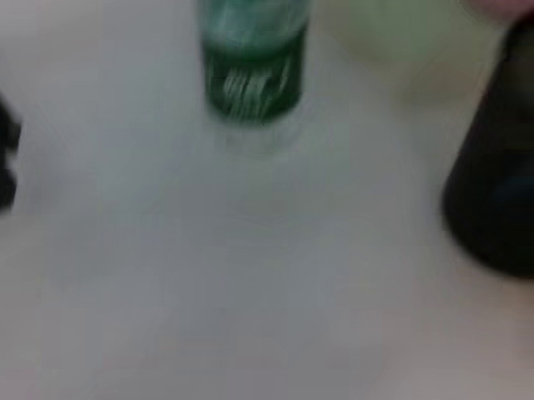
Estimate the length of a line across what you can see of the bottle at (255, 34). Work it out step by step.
Physical size ≈ 5.4 cm
Edges: (200, 34), (305, 34)
Apparent size = 305 - 200 = 105 px
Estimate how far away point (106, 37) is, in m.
0.43
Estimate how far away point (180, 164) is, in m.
0.36
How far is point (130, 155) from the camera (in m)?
0.36
